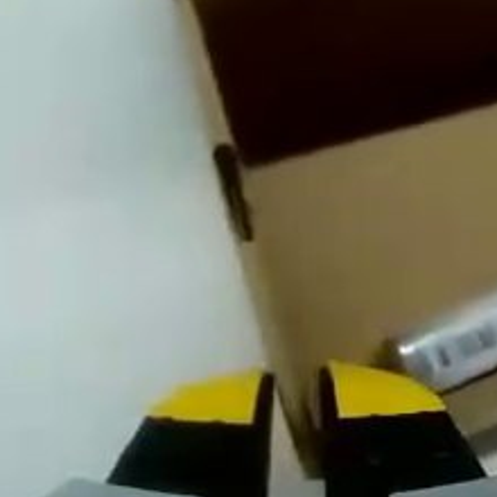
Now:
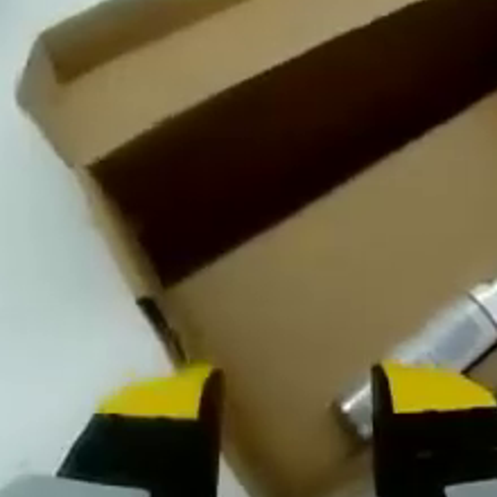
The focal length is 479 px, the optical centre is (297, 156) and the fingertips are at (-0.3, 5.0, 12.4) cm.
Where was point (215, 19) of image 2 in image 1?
out of view
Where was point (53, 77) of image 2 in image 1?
out of view
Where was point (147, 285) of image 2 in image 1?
[229, 136]
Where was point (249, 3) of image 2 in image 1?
out of view
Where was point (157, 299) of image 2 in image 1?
[235, 158]
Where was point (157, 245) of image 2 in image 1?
[242, 116]
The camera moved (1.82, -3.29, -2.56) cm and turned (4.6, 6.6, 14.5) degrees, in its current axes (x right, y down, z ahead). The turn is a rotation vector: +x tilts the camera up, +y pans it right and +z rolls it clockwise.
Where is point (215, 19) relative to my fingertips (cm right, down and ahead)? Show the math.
In image 1: out of view, so can't triangulate
Depth: about 31.8 cm
Right of the camera: about -5.7 cm
Down from the camera: about -9.5 cm
From the fingertips = (right, down, depth) - fingertips = (-5.7, -9.5, 31.8) - (-0.3, 5.0, 12.4) = (-5.4, -14.5, 19.4) cm
Would closing now pinch that exact spot? no
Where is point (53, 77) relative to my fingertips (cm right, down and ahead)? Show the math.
In image 1: out of view, so can't triangulate
Depth: about 27.2 cm
Right of the camera: about -15.5 cm
Down from the camera: about -5.0 cm
From the fingertips = (right, down, depth) - fingertips = (-15.5, -5.0, 27.2) - (-0.3, 5.0, 12.4) = (-15.2, -10.0, 14.8) cm
Would closing now pinch that exact spot? no
